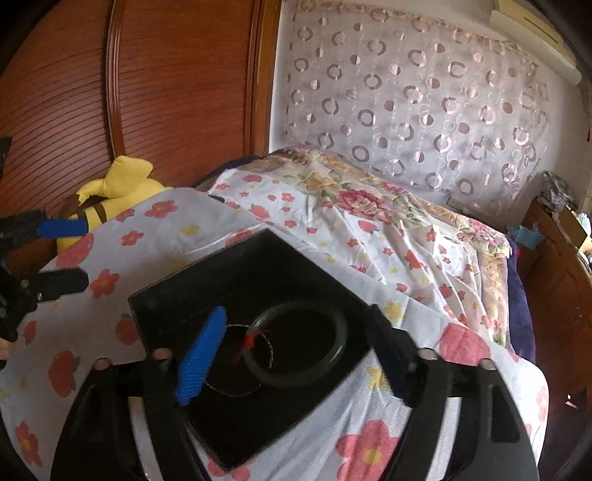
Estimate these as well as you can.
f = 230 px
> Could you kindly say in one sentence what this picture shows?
The picture shows a black gripper reaching towards ring-shaped items in a black tray on a floral cloth in a furnished room.
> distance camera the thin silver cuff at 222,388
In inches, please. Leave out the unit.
5.3
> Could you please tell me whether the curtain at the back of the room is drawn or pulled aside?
Drawn across
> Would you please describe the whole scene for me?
A black gripper is held over a shallow black tray containing a few ring-shaped items, which rests on a white cloth with a red and yellow floral print. Behind it are more flowered fabrics, a bright yellow object and a patterned curtain. Brown wooden furniture stands on both sides of the room, and a white unit is mounted high on the wall at the right.
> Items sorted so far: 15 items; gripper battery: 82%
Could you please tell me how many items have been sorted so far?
So far, 15 items have been sorted.
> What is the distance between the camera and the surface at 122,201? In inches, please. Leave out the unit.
18.8
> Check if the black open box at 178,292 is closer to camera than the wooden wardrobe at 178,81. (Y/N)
Y
